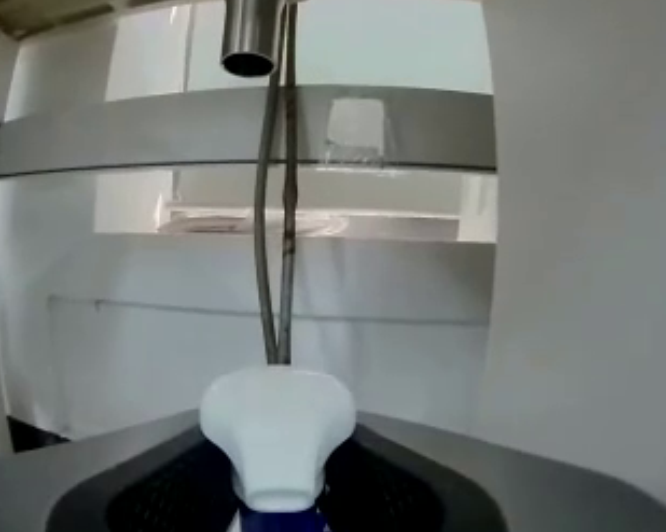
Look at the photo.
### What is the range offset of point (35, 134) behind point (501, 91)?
16.6 cm

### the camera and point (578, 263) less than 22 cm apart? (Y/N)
Y

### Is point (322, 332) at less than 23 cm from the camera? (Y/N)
N

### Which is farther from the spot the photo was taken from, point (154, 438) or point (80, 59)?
point (80, 59)

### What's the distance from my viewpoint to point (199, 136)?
30.7 cm

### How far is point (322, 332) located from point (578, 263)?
30.3 cm

